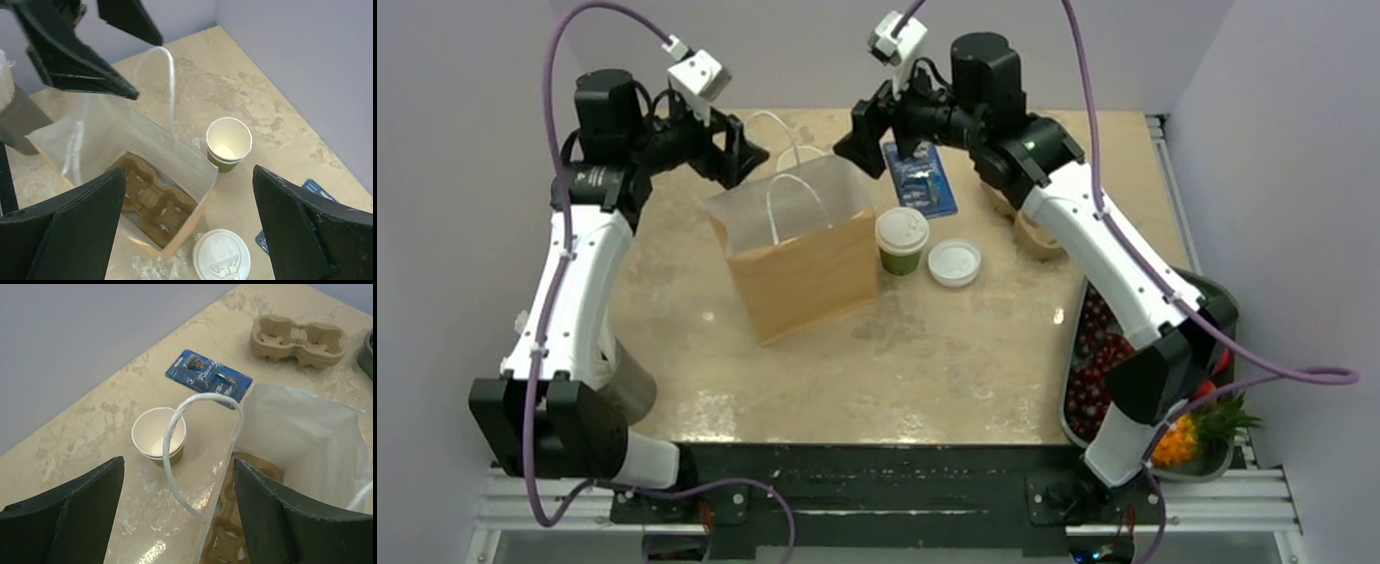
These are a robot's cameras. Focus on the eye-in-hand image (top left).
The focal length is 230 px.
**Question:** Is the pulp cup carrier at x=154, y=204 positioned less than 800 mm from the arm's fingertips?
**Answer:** yes

